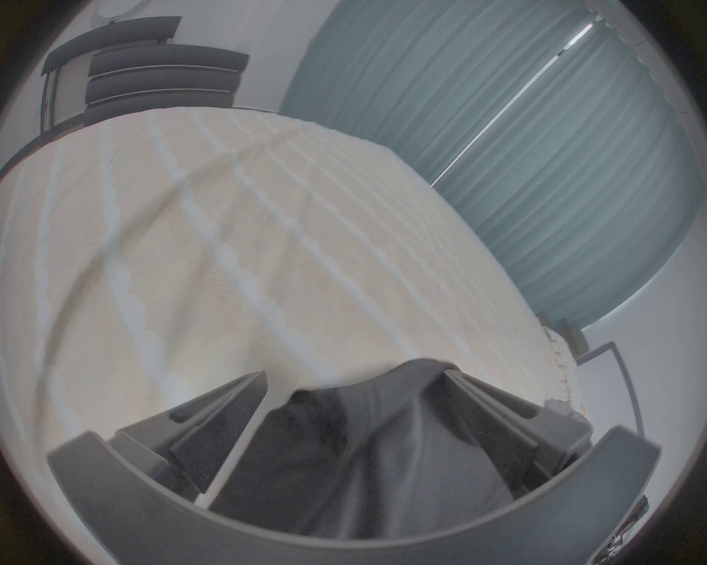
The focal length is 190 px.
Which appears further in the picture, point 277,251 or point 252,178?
point 252,178

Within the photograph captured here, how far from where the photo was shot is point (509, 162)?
2.729ft

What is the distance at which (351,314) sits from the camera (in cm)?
16.0

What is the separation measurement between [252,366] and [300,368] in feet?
0.10

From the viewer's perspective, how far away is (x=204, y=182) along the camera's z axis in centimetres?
14.7

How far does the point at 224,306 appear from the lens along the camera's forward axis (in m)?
0.11

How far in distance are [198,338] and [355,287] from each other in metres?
0.13

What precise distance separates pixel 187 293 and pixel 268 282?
0.06m

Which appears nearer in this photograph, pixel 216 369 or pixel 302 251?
pixel 216 369

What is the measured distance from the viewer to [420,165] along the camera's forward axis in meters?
1.12

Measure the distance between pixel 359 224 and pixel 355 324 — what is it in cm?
14.7

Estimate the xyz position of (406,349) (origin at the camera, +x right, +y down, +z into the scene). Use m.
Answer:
(0.051, 0.065, 0.171)

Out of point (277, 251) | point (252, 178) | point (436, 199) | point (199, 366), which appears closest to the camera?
point (199, 366)

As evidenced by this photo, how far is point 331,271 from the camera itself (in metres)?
0.17

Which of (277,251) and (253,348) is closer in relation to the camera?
(253,348)

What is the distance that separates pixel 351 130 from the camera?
3.993 feet

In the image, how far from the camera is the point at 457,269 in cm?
37.7

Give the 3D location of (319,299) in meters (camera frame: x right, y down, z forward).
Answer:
(-0.026, 0.014, 0.152)

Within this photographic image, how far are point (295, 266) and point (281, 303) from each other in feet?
0.12

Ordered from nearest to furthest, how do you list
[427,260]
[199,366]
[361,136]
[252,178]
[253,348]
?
[199,366]
[253,348]
[252,178]
[427,260]
[361,136]

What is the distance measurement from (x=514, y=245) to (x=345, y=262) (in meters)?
1.41

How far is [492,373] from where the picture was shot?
0.24 meters

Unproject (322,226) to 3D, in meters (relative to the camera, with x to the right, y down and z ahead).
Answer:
(-0.033, -0.061, 0.205)
